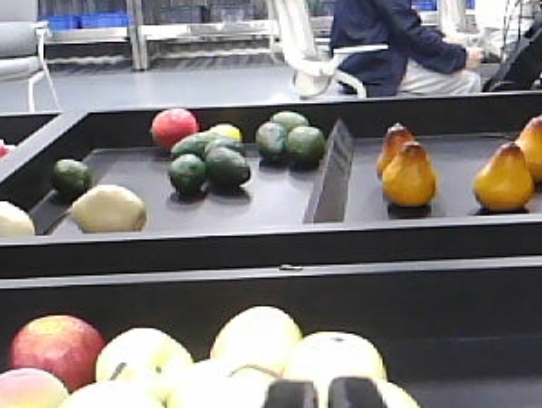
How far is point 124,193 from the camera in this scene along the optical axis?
111.4cm

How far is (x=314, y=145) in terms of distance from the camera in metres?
1.43

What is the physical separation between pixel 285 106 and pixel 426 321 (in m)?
0.83

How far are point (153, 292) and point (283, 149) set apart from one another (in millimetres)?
681

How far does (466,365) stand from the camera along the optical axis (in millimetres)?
776

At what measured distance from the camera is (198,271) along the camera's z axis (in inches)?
36.79

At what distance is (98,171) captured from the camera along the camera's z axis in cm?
147.7

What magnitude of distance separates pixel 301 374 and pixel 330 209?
51.5 cm

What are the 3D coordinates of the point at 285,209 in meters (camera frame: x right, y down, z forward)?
(0.019, 0.008, 1.241)

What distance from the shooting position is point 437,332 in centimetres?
82.8

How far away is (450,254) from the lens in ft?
3.01

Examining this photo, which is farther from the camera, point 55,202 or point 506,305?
point 55,202

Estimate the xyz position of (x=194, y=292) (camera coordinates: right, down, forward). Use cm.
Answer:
(-7.1, 8.2, 82.9)

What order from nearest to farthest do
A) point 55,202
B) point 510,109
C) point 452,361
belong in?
point 452,361, point 55,202, point 510,109

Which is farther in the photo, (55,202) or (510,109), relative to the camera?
(510,109)

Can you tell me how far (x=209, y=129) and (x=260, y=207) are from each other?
39.4cm

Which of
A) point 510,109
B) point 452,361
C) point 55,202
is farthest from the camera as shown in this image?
point 510,109

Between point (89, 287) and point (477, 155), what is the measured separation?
0.81 metres

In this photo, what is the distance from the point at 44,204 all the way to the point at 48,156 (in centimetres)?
10.8

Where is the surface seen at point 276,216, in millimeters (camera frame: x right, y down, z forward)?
(6, 18, 1208)

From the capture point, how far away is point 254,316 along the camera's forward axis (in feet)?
2.40

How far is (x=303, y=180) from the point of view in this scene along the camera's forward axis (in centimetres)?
137.7

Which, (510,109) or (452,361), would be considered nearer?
(452,361)
